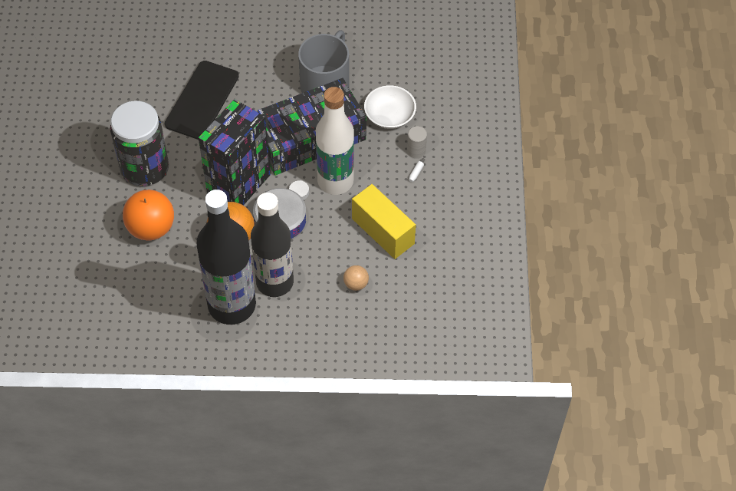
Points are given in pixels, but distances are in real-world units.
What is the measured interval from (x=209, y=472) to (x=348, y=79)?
2.419 ft

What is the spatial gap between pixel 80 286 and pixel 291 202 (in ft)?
1.179

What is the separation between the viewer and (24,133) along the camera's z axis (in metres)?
2.408

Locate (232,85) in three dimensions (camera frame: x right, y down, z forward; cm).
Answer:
(-23.2, -27.4, 245.5)

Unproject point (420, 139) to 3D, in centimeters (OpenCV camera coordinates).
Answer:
(8.6, -17.4, 234.7)

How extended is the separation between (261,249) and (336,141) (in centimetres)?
22.2

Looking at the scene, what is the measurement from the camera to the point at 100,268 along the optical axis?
227.3 cm

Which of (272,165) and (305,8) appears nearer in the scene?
(272,165)

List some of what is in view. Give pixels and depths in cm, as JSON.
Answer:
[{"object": "mug", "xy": [323, 60], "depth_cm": 247.1}]

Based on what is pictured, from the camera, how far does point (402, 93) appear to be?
243.6cm

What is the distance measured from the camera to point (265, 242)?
2121mm

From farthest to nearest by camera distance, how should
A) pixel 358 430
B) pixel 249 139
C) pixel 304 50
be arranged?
pixel 304 50 → pixel 249 139 → pixel 358 430

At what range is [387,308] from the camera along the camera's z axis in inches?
88.24

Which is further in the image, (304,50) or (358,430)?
(304,50)

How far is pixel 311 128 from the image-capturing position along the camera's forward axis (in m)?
2.337

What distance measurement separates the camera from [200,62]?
8.133 feet

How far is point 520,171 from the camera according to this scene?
2.377m

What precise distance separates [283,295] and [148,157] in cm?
31.1
